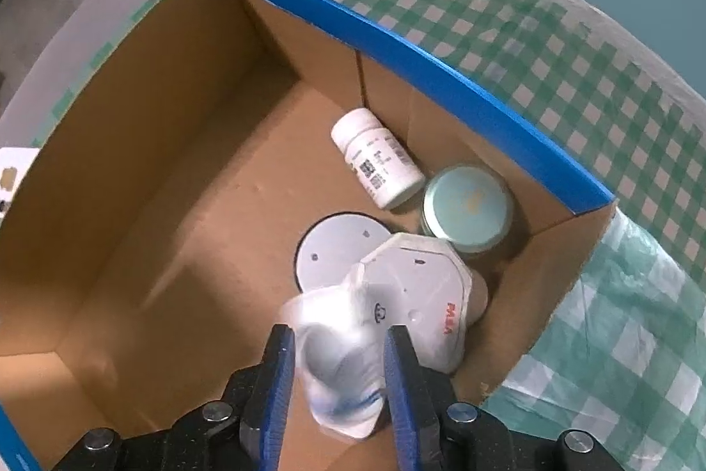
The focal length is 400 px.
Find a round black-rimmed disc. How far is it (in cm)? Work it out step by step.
Location: (332, 244)
Opposite edges: (296, 282), (368, 215)
Size in the image = sqrt((368 - 296)**2 + (282 - 215)**2) = 98 px
Actual size ~ 5.3 cm
Distance from the camera = focal length * actual size / size in the image = 400 * 5.3 / 98 = 21.6 cm
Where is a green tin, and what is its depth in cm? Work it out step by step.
Location: (466, 208)
Opposite edges: (471, 165), (471, 259)
Size in the image = 259 - 165 = 94 px
Actual size ~ 4.4 cm
Distance from the camera = focal length * actual size / size in the image = 400 * 4.4 / 94 = 18.7 cm
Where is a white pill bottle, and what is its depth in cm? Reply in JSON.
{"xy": [338, 365], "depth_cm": 14.7}
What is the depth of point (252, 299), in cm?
24.4
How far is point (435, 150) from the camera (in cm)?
20.7
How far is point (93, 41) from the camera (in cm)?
30.6
